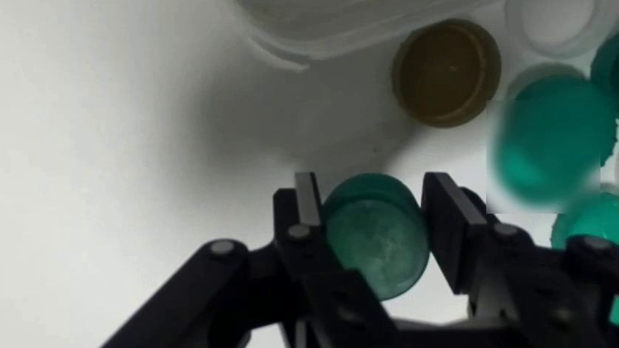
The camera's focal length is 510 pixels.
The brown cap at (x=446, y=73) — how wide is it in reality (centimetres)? 4.3 cm
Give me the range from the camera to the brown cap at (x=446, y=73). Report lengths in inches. 7.6 in
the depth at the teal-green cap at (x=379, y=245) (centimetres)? 15.5 cm
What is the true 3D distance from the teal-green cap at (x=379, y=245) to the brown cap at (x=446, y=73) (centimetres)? 7.7 cm
